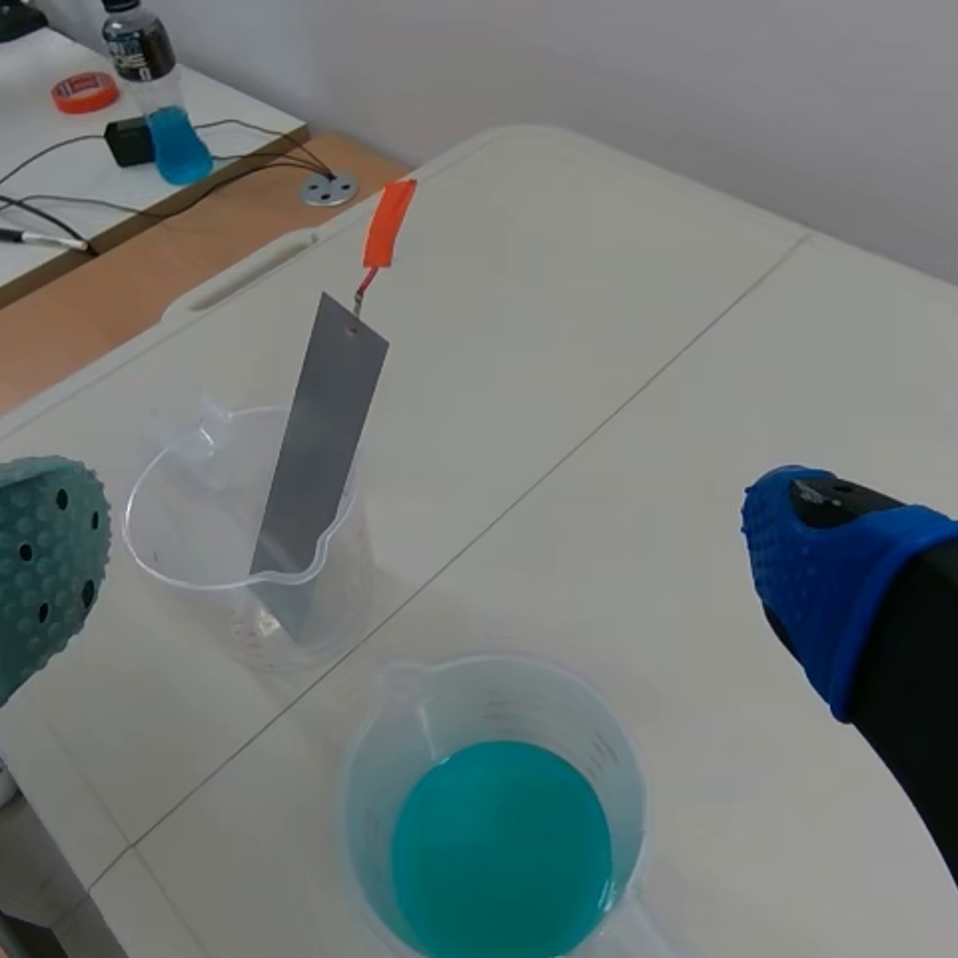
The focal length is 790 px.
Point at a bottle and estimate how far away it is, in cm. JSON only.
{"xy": [134, 34], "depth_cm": 86.1}
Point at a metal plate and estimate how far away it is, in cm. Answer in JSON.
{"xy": [320, 190], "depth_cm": 99.2}
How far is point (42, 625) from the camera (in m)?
0.096
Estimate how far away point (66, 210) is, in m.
0.974
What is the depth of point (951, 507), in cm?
38.8
